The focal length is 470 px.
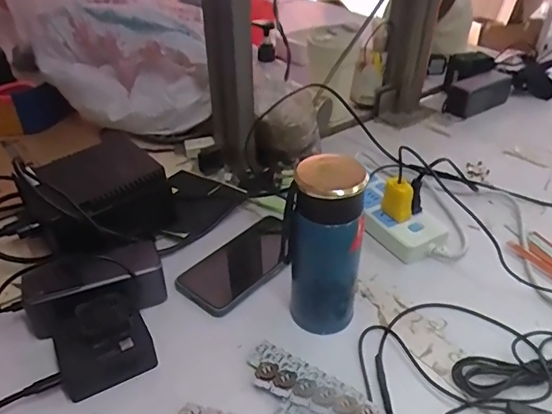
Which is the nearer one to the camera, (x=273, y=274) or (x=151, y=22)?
(x=273, y=274)

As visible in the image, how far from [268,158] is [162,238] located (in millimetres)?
187

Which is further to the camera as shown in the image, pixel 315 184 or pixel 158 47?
pixel 158 47

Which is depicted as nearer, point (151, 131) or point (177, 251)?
point (177, 251)

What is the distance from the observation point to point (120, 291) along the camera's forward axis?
44.9 cm

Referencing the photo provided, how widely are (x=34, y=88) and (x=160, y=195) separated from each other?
422 millimetres

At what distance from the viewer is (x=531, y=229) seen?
1.913 feet

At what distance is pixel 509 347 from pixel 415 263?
14.0 cm

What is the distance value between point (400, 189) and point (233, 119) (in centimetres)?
25.1

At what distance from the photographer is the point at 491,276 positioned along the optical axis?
1.710 ft

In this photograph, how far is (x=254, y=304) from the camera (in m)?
0.489

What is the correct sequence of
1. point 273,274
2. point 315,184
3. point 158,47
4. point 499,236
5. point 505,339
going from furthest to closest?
point 158,47 > point 499,236 > point 273,274 > point 505,339 > point 315,184

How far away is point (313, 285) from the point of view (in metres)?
0.436

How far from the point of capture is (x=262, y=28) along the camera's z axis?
2.229 feet

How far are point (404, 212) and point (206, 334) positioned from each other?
268 mm

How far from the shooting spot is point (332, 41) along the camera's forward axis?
77.3 centimetres

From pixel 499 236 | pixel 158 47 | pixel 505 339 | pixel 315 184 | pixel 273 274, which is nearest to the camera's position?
pixel 315 184

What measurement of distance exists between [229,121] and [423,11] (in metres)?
0.376

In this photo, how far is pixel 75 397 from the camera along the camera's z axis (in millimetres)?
394

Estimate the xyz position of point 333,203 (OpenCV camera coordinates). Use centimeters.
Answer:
(4.6, -0.3, 37.9)

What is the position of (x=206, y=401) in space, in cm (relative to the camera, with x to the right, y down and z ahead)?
(-5.8, 16.4, 39.5)

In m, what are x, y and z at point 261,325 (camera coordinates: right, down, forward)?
(-0.015, 0.118, 0.464)

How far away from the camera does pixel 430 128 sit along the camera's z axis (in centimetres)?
82.5
